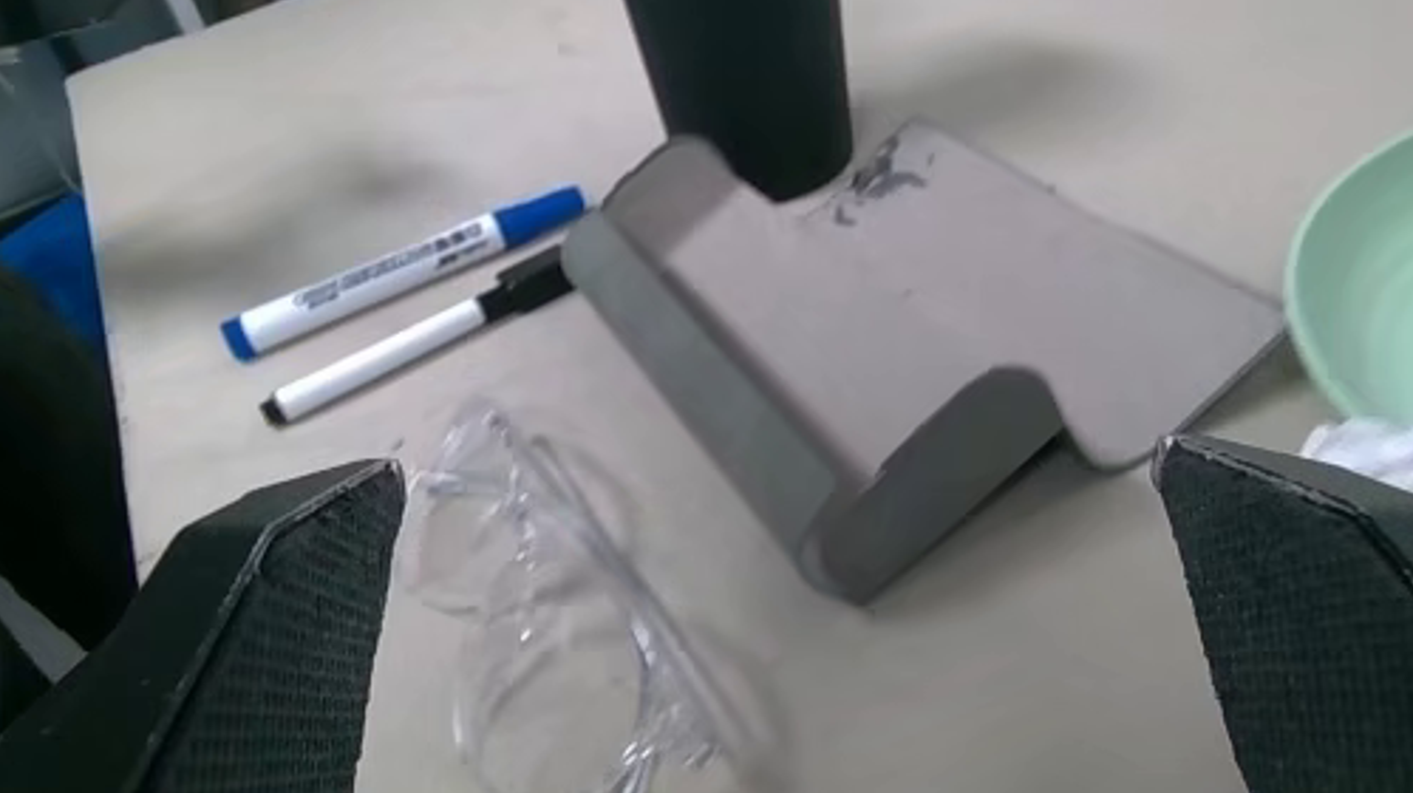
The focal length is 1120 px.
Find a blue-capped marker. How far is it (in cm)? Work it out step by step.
Location: (276, 324)
Edge pixels: (227, 344), (581, 194)
Span in the image = sqrt((581 - 227)**2 + (344 - 194)**2) = 384 px
Real span ~ 12.8 cm
Depth = focal length * real span / span in the image = 1120 * 12.8 / 384 = 37.3 cm
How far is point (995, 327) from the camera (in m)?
0.267
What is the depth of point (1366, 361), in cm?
23.1
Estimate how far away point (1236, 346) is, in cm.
24.1
